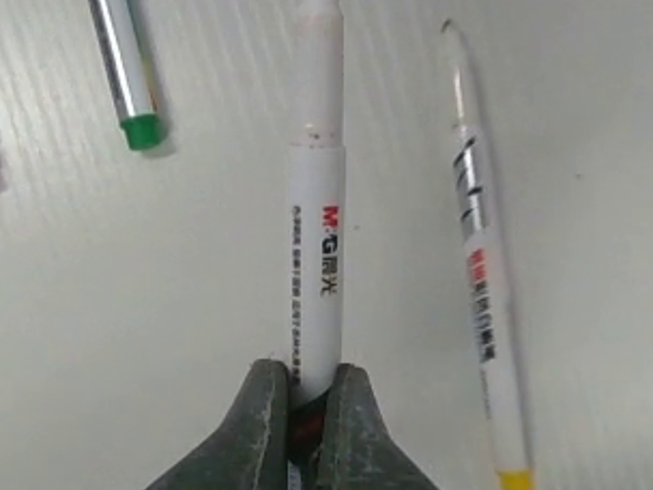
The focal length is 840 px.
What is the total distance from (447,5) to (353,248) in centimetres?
7.2

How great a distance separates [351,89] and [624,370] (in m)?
0.109

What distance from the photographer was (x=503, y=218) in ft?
0.763

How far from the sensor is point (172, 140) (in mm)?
232

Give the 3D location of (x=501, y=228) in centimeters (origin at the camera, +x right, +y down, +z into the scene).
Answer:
(4.9, -0.4, 23.2)

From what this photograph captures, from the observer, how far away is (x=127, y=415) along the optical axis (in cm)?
23.0

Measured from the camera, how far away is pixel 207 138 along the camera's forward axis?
0.760 ft

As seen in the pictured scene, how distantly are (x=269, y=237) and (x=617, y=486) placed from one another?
0.395 ft

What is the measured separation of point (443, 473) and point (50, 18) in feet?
0.540

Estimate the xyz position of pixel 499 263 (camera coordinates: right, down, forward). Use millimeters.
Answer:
(47, 5, 227)

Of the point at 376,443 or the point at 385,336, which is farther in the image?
the point at 385,336

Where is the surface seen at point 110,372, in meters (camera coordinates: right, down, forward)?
(-0.059, 0.035, 0.230)

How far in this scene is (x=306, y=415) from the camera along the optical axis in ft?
0.371

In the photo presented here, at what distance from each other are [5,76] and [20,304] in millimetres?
62

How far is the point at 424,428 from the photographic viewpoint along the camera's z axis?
0.756 ft

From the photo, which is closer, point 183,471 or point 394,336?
point 183,471

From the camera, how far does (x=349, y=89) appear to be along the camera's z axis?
23.2 centimetres

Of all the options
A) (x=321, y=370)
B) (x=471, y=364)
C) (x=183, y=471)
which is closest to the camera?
(x=183, y=471)

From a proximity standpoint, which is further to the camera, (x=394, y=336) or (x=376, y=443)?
(x=394, y=336)

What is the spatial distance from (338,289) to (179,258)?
100 mm

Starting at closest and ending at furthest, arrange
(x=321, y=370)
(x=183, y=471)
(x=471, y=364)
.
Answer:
(x=183, y=471), (x=321, y=370), (x=471, y=364)

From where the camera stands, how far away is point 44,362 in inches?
9.07

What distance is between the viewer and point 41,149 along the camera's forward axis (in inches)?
9.10
